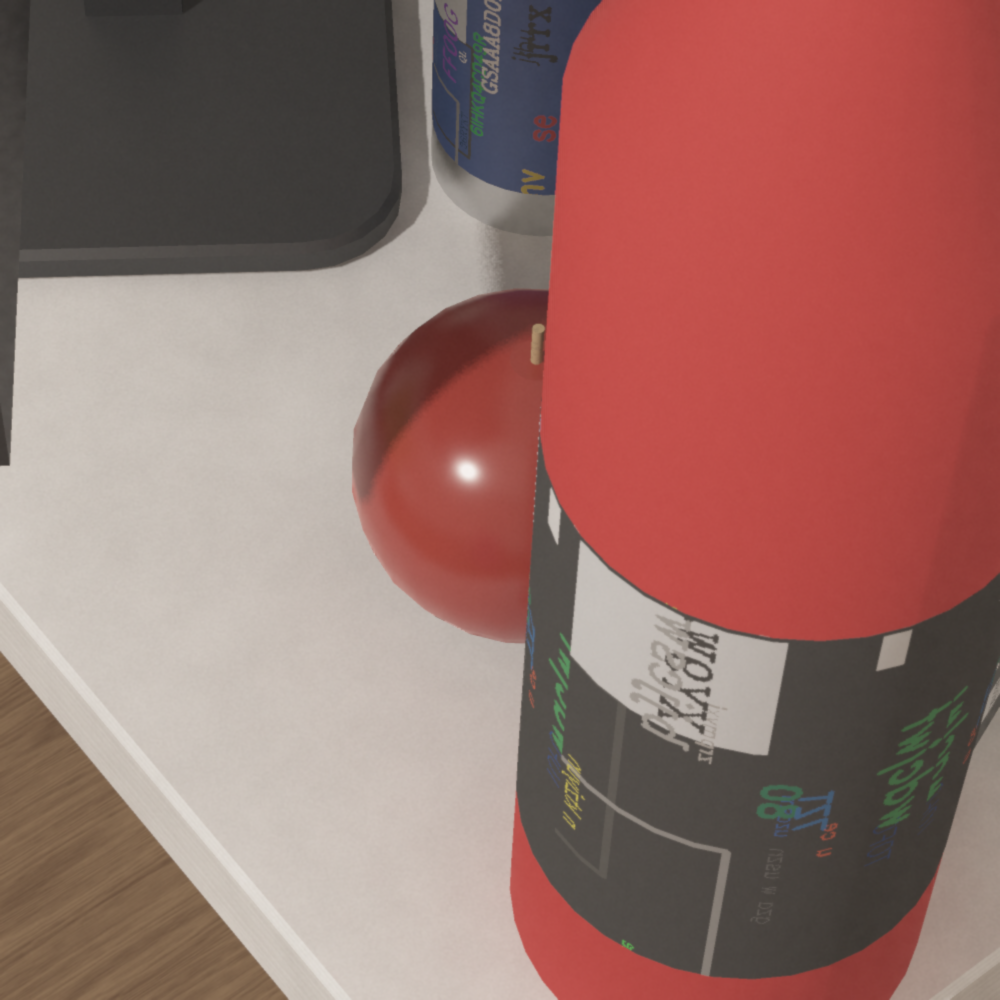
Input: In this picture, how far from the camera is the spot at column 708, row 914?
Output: 57.1 cm
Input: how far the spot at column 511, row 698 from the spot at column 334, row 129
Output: 17.0 cm
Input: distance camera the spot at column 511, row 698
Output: 67.5 cm
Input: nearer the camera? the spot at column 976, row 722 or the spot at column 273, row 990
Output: the spot at column 976, row 722
